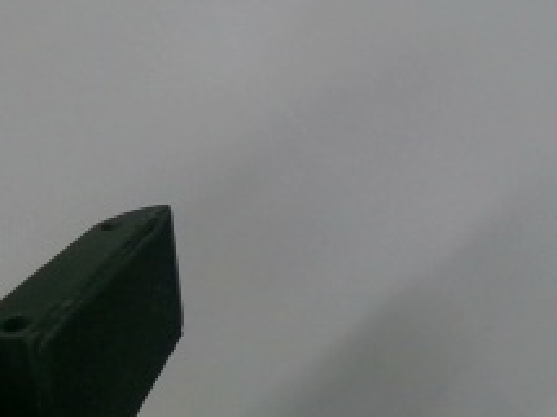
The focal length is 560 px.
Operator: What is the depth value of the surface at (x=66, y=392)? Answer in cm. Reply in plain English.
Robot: The surface at (x=66, y=392) lies at roughly 6.9 cm from the camera.
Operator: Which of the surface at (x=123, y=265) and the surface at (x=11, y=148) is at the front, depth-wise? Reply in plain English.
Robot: Of the surface at (x=123, y=265) and the surface at (x=11, y=148), the shallower in depth is the surface at (x=123, y=265).
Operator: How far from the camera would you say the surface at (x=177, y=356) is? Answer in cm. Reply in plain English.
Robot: The distance from the camera to the surface at (x=177, y=356) is 15.9 cm.
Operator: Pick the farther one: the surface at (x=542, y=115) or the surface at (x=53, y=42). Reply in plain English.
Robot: As for the surface at (x=542, y=115) and the surface at (x=53, y=42), the farther away is the surface at (x=53, y=42).
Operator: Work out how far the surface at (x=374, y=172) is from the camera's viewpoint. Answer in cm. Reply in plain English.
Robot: The surface at (x=374, y=172) sits 17.5 cm from the camera.
